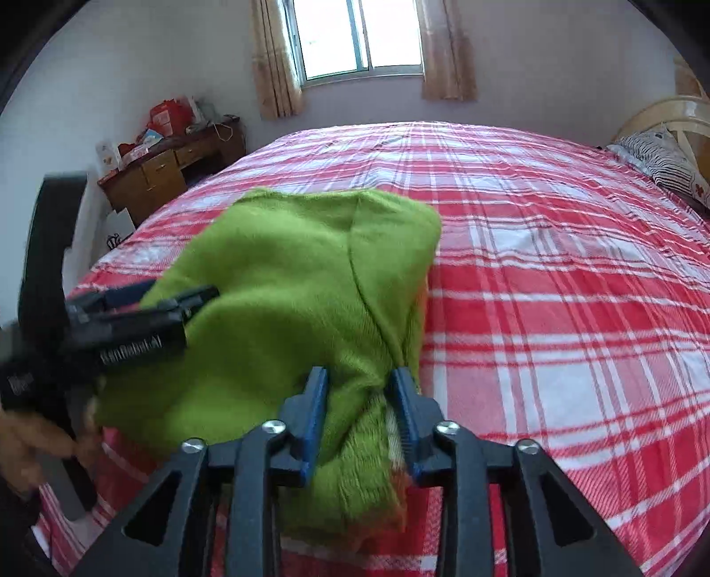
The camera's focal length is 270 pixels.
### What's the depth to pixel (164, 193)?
About 127.0 cm from the camera.

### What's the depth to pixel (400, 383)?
About 10.5 cm from the camera.

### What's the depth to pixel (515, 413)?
About 11.3 cm from the camera.

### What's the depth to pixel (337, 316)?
About 13.2 cm from the camera.

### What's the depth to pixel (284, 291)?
About 14.7 cm from the camera.

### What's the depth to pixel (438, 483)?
About 6.5 cm from the camera.

